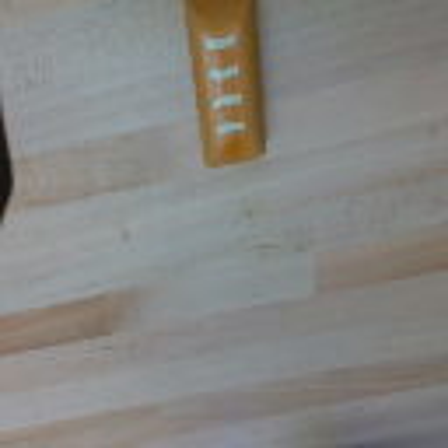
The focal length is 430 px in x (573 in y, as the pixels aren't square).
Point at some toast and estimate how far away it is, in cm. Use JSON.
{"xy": [229, 82], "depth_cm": 30.4}
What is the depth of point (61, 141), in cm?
34.6
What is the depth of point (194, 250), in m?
0.39
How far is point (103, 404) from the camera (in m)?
0.46
